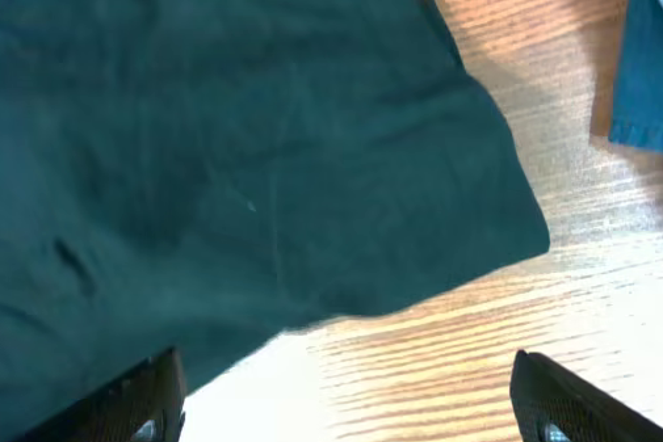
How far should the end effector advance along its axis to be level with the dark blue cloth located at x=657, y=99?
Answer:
around 11.9 cm
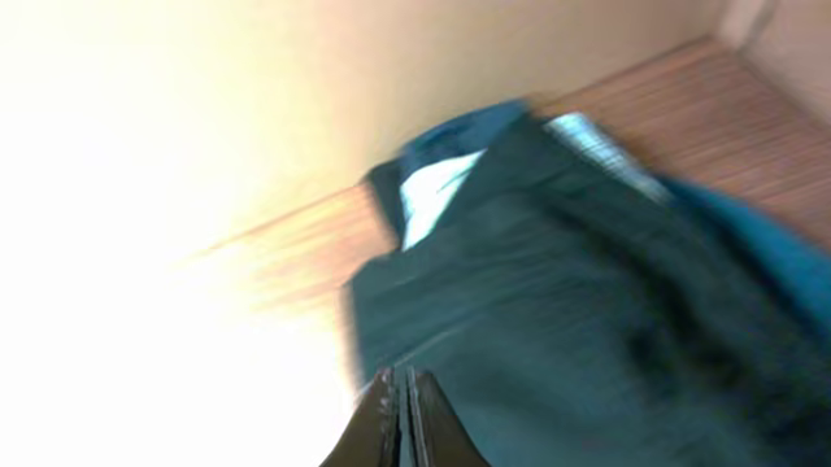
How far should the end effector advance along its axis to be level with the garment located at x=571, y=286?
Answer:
around 16.3 cm
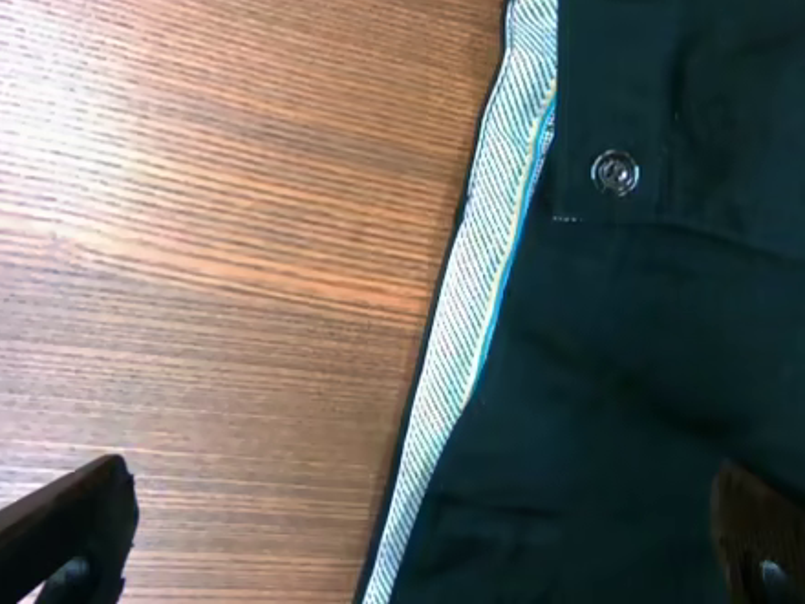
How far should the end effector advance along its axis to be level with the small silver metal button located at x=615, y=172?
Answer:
around 12.2 cm
